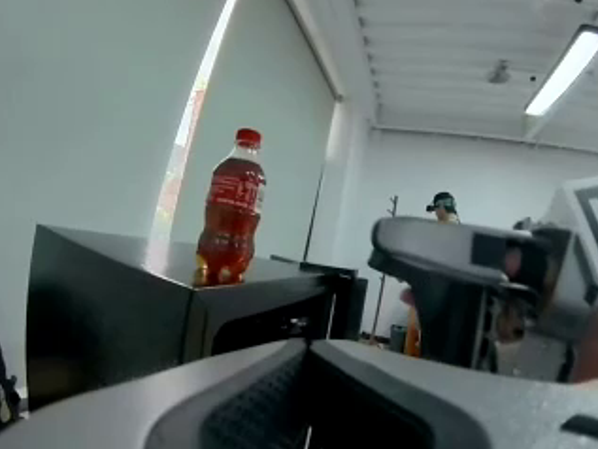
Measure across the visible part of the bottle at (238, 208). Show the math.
True size ≈ 5.7 cm
Opposite edges: (207, 203), (260, 213)
Apparent size = √((260 − 207)² + (213 − 203)²) = 54 px
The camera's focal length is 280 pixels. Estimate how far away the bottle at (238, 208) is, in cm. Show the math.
Depth = focal length × true size / apparent size = 280 × 5.7 / 54 = 29.6 cm
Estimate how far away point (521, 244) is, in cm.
14.4
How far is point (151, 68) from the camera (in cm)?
87.1
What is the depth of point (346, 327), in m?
0.498
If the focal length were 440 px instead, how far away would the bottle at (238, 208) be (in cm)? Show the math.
Depth = focal length × true size / apparent size = 440 × 5.7 / 54 = 46.4 cm
